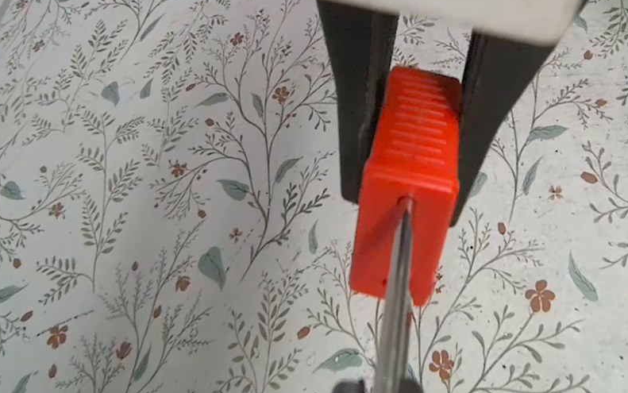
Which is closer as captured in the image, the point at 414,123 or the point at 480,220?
the point at 414,123

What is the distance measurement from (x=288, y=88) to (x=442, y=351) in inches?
9.77

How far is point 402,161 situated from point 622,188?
0.996 feet

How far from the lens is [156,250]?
450 millimetres

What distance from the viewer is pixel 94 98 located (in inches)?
21.73

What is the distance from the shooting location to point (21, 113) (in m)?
0.577

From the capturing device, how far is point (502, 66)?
0.114m

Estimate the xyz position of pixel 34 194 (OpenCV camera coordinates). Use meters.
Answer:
(-0.247, -0.007, 0.518)

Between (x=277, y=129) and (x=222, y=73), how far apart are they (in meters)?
0.093

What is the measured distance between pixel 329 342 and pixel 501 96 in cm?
27.8

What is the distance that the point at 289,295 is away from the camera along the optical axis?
1.300 feet

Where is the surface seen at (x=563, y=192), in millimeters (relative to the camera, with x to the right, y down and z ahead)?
(174, -3, 360)

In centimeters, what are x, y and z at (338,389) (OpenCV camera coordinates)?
(0.5, 2.9, 9.4)

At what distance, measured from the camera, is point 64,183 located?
1.683 ft

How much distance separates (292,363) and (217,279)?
86mm

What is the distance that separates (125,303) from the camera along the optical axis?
439 millimetres

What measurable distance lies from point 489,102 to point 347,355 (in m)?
0.270

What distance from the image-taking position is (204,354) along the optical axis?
1.311 feet

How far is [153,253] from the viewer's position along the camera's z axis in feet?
1.474
